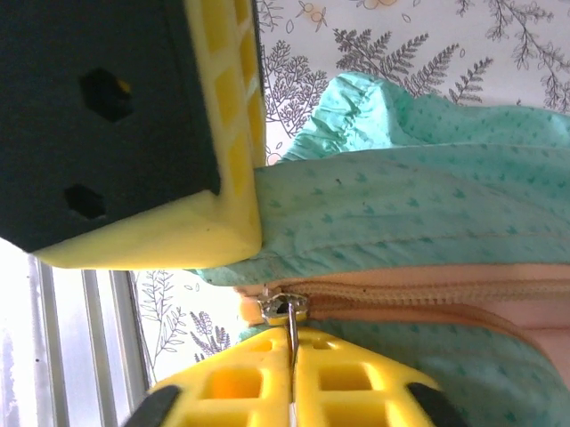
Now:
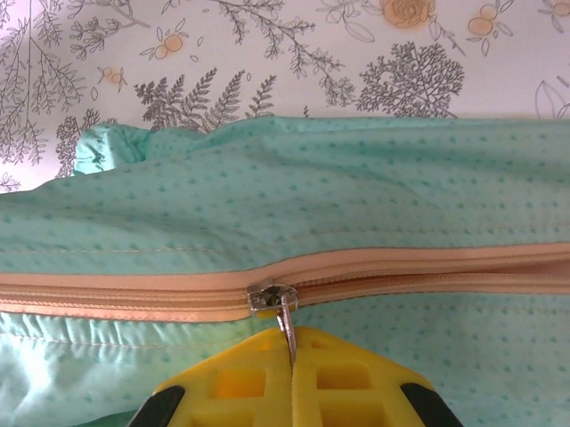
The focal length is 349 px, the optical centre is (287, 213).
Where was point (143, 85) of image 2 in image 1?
[344, 32]
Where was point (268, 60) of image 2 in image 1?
[489, 40]
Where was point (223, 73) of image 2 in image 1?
[434, 41]
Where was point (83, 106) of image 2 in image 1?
[275, 36]
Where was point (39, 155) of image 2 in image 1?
hidden
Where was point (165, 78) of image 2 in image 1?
[369, 30]
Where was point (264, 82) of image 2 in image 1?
[479, 63]
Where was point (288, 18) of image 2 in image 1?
[523, 1]
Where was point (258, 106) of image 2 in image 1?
[465, 86]
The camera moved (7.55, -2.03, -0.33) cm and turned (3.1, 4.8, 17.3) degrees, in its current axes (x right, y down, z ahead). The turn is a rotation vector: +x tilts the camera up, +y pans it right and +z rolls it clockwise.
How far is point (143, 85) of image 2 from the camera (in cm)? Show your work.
In image 1: (344, 32)
Lens distortion: small
Corrected for the turn = (344, 32) rotated by (-3.1, -4.8, -17.3) degrees = (262, 52)
Disparity in x = 262 − 143 = 119 px
Pixels from centre = 262 − 287 = -25 px
Depth = (focal length × move right − pixels from centre × move ahead) / disparity = (349 × 7.55 − (-25) × (-0.33)) / 119 = (2634.95 − 8.25) / 119 = 2626.7 / 119 = 22.1 cm
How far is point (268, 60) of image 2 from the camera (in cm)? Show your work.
In image 1: (489, 40)
Lens distortion: small
Corrected for the turn = (489, 40) rotated by (-3.1, -4.8, -17.3) degrees = (394, 24)
Disparity in x = 394 − 268 = 126 px
Pixels from centre = 394 − 287 = 107 px
Depth = (focal length × move right − pixels from centre × move ahead) / disparity = (349 × 7.55 − 107 × (-0.33)) / 126 = (2634.95 − (-35.31)) / 126 = 2670.26 / 126 = 21.2 cm
